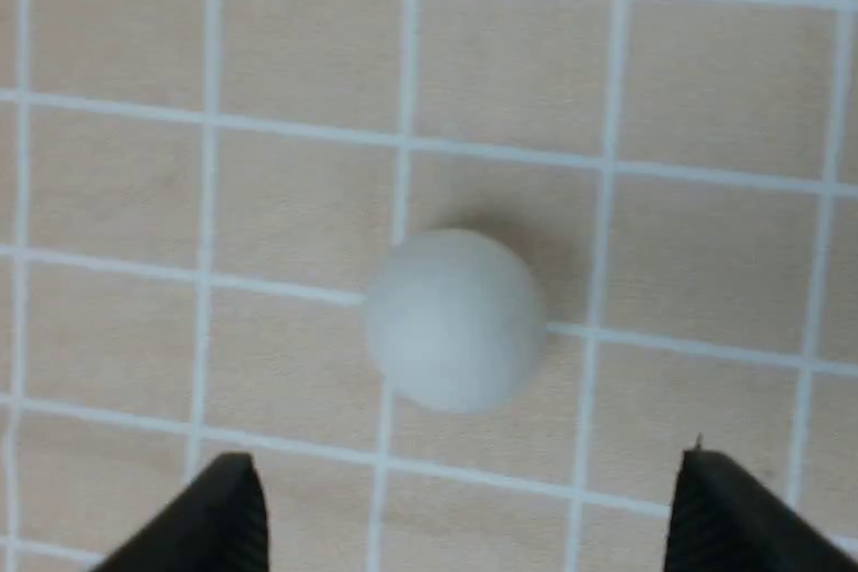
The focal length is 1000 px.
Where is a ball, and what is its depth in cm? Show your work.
Pixel: (457, 330)
Edge pixels: (455, 230), (455, 412)
Size in pixels = 412 − 230 = 182 px
Actual size ≈ 4.4 cm
Distance from the camera = focal length × actual size ÷ size in pixels = 1000 × 4.4 ÷ 182 = 24.2 cm
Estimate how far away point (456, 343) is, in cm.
23.6
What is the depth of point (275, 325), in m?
0.24
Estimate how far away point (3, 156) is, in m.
0.25
